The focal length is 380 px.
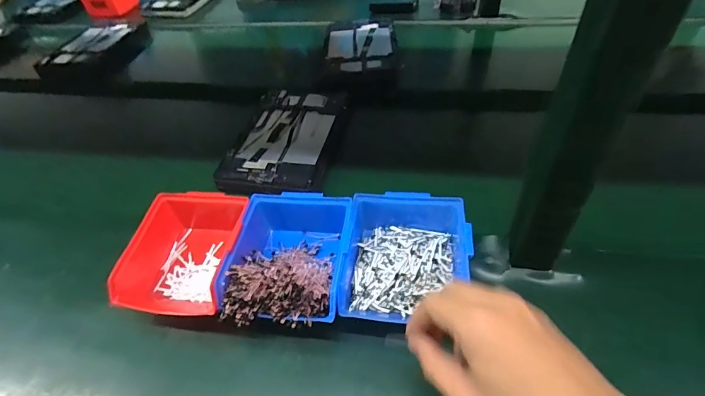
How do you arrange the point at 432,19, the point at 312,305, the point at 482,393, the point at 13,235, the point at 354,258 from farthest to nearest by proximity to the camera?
the point at 432,19
the point at 13,235
the point at 354,258
the point at 312,305
the point at 482,393

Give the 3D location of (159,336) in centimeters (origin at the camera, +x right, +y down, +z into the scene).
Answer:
(-20.5, 14.7, 40.3)

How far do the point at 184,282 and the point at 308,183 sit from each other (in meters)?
0.197

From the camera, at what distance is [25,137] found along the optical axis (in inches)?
51.23

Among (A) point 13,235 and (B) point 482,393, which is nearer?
(B) point 482,393

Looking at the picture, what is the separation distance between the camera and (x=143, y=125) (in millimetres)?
1144

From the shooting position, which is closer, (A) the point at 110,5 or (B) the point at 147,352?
(B) the point at 147,352

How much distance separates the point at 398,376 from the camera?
35.4 centimetres

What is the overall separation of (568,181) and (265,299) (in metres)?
0.295

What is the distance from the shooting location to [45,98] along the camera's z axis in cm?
120.2

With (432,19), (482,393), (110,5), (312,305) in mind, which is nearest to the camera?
(482,393)

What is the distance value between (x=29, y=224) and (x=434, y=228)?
1.810 ft

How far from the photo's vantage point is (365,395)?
0.353 metres

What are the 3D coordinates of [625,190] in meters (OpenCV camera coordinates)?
(0.399, -0.011, 0.554)

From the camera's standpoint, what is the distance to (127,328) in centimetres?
41.1

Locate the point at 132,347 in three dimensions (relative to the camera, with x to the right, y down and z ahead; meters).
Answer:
(-0.229, 0.156, 0.396)

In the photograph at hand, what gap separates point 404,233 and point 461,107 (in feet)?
1.871

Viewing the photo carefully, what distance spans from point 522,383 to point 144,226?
1.321 feet

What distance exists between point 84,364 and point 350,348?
0.906 feet

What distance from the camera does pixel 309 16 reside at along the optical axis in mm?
1065

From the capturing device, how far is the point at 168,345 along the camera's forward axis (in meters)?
0.396

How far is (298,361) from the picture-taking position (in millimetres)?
377

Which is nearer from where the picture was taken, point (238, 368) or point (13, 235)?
point (238, 368)
